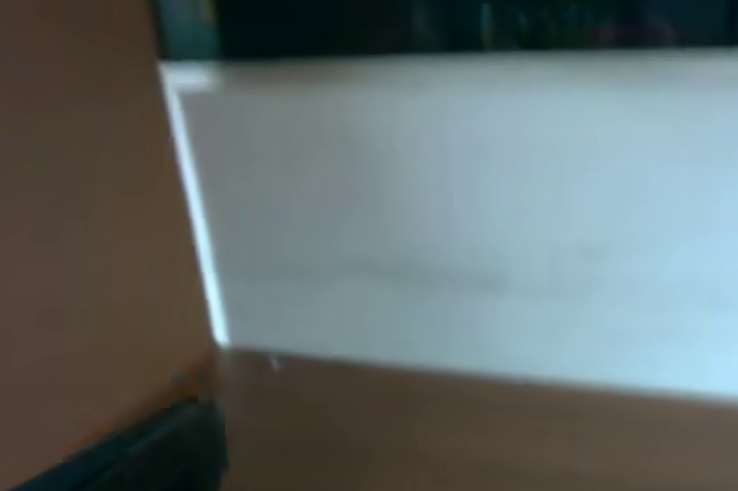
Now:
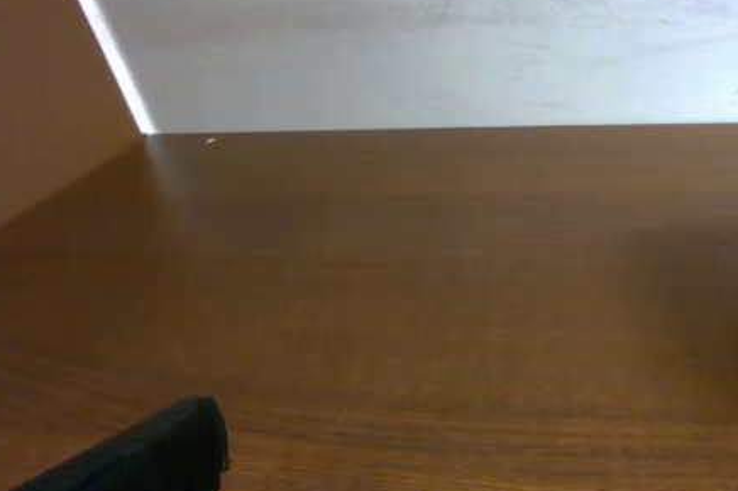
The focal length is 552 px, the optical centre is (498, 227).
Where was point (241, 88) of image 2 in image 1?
[312, 316]
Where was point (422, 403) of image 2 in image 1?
out of view
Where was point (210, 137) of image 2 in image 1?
[275, 358]
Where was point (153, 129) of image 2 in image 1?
[226, 339]
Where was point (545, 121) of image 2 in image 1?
[579, 376]
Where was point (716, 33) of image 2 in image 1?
[733, 321]
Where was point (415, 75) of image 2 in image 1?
[466, 324]
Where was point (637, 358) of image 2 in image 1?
out of view
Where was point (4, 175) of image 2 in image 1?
[102, 391]
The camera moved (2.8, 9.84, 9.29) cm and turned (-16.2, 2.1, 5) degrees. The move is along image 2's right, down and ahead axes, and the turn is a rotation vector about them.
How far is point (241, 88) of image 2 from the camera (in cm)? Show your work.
Same point in image 1: (312, 316)
Lens distortion: small
With the camera's turn undone = (312, 316) rotated by (16.2, -2.1, -5) degrees = (293, 176)
Shift in y = 176 - 88 = 88 px
Pixels from centre = 176 - 227 = -51 px
Depth = (focal length · move down - pixels from centre · move ahead) / shift = (552 · 9.84 - (-51) · 9.29) / 88 = (5431.68 - (-473.79)) / 88 = 5905.47 / 88 = 67.1 cm
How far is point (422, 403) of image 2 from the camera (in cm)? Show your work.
Same point in image 1: out of view, so can't triangulate
Depth ≈ 30.3 cm
